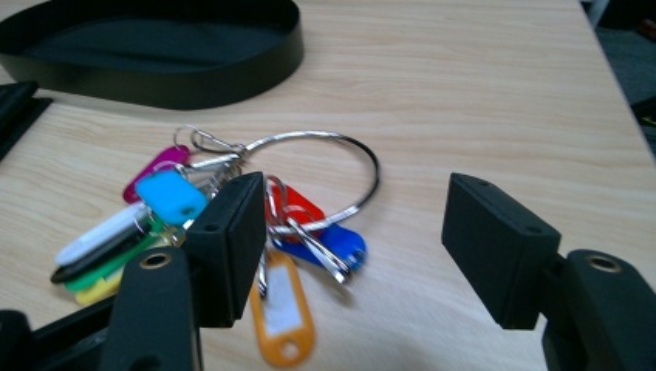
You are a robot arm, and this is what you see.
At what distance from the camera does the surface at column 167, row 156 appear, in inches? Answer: The camera is 7.9 in from the surface at column 167, row 156.
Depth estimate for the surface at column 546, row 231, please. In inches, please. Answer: Roughly 2.7 in.
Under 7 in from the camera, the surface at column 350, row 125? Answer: nope
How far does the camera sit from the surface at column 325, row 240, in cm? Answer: I'd estimate 15.0 cm.
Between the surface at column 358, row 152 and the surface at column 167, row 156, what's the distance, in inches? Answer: They're about 4.5 in apart.
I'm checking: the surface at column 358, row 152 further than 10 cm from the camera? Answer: yep
